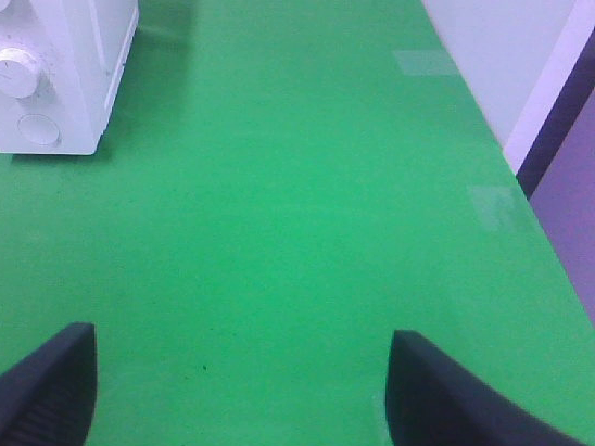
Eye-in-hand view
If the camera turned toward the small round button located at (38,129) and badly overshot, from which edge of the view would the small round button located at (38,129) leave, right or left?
Right

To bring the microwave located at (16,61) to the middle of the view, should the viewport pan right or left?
Left

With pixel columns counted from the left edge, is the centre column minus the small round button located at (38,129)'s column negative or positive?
Positive

